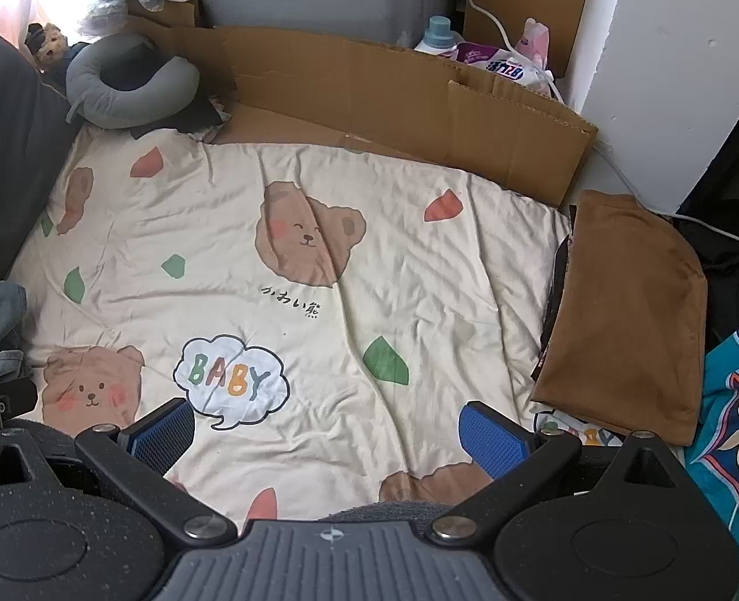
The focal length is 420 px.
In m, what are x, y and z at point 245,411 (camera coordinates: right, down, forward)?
(-0.175, 0.159, 0.572)

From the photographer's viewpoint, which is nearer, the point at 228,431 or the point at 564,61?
the point at 228,431

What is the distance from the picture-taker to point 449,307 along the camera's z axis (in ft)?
2.122

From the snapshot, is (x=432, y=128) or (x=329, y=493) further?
(x=432, y=128)

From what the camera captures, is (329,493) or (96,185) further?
(96,185)

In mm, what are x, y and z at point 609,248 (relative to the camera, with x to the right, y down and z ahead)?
(357, -77, 553)

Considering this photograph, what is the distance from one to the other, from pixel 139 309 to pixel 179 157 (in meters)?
0.333

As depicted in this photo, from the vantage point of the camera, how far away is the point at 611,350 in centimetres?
51.6

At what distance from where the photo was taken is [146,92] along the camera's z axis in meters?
0.729

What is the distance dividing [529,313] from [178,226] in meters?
0.630

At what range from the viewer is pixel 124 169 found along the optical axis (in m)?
0.736

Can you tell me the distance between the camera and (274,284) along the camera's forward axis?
668 mm

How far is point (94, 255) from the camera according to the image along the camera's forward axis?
0.690m

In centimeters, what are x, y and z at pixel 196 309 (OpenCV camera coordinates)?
(-28.0, 1.5, 65.0)

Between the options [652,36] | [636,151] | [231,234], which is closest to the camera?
[652,36]

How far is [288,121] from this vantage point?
879 mm

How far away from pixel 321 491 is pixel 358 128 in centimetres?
68.3

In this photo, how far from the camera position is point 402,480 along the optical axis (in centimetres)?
52.6

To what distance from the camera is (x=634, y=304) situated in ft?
1.716

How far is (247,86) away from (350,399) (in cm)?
73.9

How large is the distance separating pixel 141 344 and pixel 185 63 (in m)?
0.631

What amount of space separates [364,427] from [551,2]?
88.9 centimetres

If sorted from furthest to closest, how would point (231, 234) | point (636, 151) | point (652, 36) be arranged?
point (231, 234) → point (636, 151) → point (652, 36)
